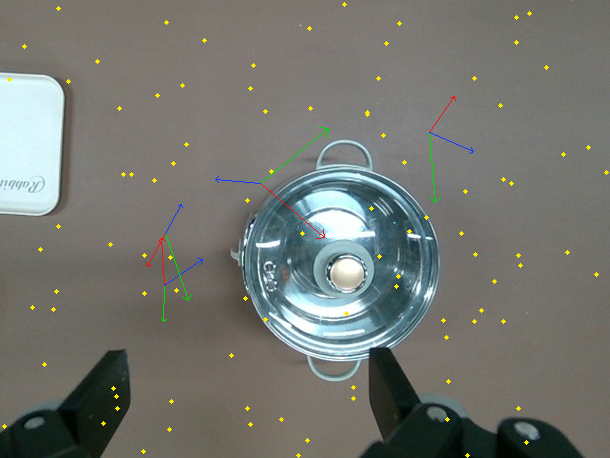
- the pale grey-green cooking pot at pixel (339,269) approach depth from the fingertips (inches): 11.2
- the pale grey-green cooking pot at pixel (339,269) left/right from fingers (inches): 3.3 right
